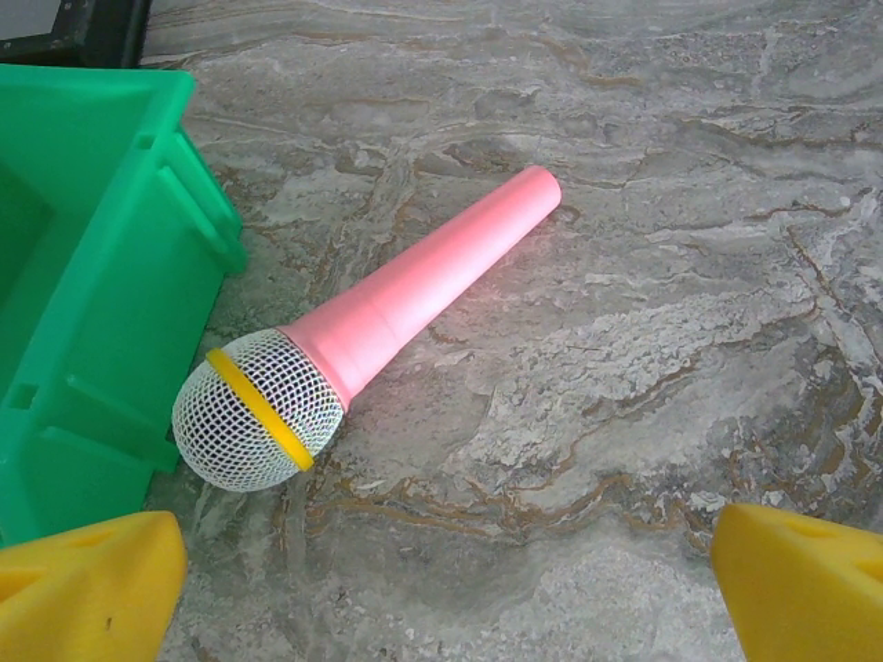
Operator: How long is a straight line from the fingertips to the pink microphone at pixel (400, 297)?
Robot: 11.5 centimetres away.
